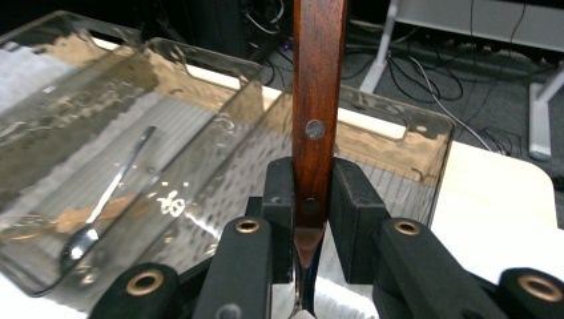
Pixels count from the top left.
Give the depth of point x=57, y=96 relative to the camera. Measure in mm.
293 mm.

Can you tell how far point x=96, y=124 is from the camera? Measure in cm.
Close to 33 cm.

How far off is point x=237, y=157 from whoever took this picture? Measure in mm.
I'd say 239 mm.

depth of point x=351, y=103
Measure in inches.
It's 11 in away.

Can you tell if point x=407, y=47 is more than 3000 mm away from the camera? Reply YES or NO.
NO

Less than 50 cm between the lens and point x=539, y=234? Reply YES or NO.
YES

